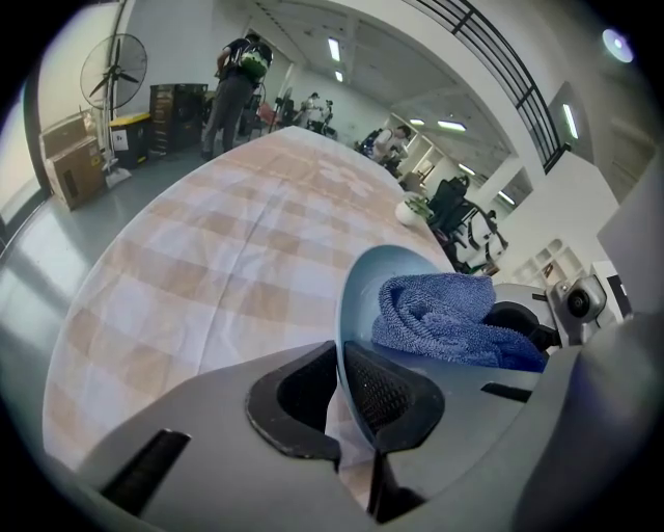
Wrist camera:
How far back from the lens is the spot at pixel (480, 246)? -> 205.3 centimetres
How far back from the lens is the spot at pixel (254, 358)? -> 9.4 centimetres
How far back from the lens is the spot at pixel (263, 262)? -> 14.1 centimetres
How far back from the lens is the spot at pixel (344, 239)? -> 22.1 centimetres
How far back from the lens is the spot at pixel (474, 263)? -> 230.1 centimetres
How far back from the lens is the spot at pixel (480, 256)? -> 219.8 centimetres
